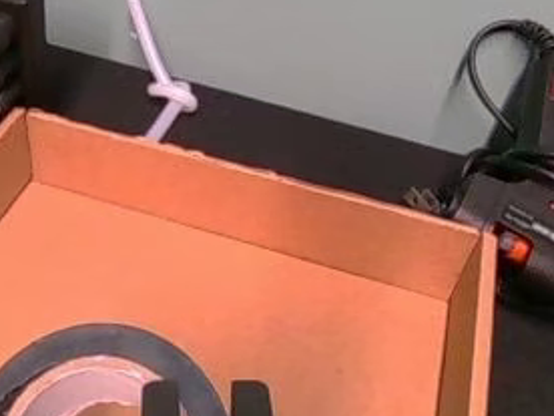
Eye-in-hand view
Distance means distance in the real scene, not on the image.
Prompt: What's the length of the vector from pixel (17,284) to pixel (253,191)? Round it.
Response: 10 cm

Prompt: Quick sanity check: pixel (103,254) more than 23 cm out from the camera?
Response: Yes

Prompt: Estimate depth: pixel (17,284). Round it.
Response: 31 cm

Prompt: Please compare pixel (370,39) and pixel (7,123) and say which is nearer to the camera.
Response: Pixel (7,123)

